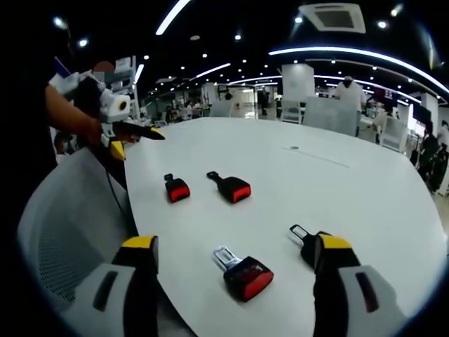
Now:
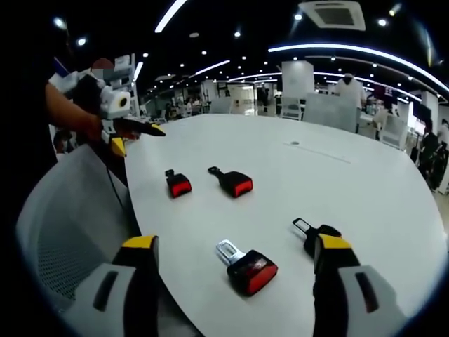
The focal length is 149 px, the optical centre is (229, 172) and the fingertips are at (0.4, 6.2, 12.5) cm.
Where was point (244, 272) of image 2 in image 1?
[240, 277]
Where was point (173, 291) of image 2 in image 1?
[171, 294]
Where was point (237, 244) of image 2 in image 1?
[234, 250]
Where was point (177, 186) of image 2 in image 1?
[175, 191]
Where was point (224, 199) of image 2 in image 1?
[222, 205]
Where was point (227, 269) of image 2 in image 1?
[224, 275]
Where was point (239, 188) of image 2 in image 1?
[237, 194]
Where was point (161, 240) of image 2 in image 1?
[161, 241]
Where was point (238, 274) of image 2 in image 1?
[234, 280]
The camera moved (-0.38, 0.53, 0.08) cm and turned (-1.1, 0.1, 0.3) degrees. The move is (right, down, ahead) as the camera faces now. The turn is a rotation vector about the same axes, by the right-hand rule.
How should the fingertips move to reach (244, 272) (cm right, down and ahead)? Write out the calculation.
In image 1: (240, 277)
Lens distortion: too large to triangulate
Depth by eye ≈ 14.2 cm
Right of the camera ≈ 1.7 cm
Down from the camera ≈ 11.4 cm
Offset = (right, down, depth) - fingertips = (1.7, 11.4, 14.2) - (0.4, 6.2, 12.5) = (1.3, 5.2, 1.7) cm
Between the fingers? no
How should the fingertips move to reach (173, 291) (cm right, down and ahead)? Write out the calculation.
In image 1: (171, 294)
Lens distortion: too large to triangulate
Depth by eye ≈ 13.8 cm
Right of the camera ≈ -7.4 cm
Down from the camera ≈ 15.6 cm
Offset = (right, down, depth) - fingertips = (-7.4, 15.6, 13.8) - (0.4, 6.2, 12.5) = (-7.8, 9.4, 1.3) cm
Between the fingers? no
